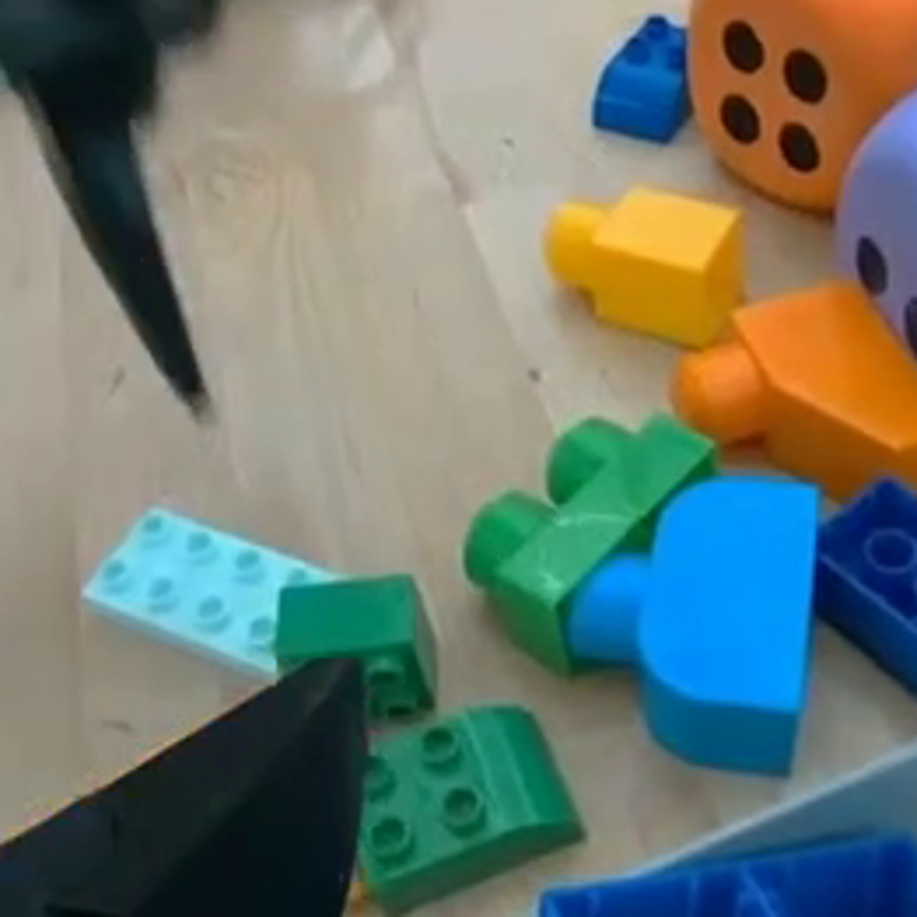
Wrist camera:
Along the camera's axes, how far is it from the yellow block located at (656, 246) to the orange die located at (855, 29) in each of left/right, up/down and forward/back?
Right: 5.7 cm; up: 6.2 cm; back: 0.8 cm
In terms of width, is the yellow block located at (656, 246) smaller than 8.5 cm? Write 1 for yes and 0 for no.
1
